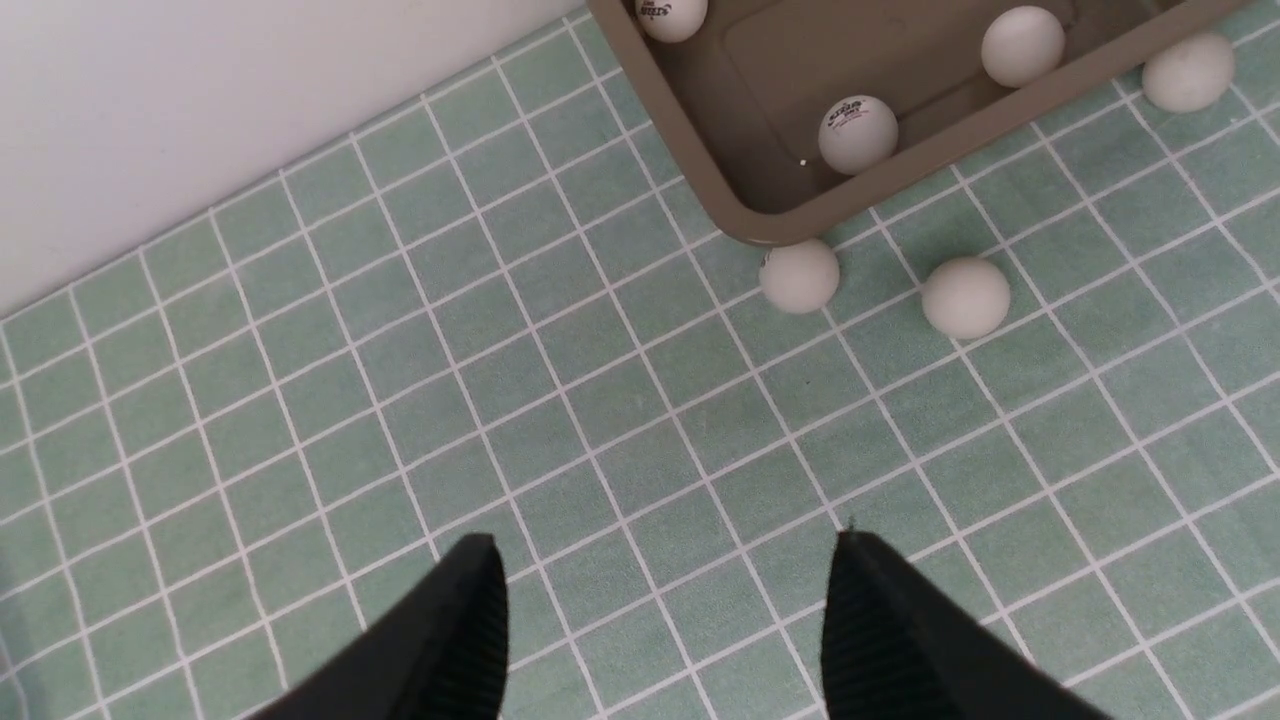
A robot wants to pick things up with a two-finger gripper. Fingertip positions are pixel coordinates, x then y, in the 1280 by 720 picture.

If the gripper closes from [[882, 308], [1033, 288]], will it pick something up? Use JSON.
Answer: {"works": true}

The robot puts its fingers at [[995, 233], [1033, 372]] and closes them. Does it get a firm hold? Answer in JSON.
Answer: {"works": false, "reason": "slips"}

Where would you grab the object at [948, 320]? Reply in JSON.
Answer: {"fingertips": [[903, 280], [1018, 338]]}

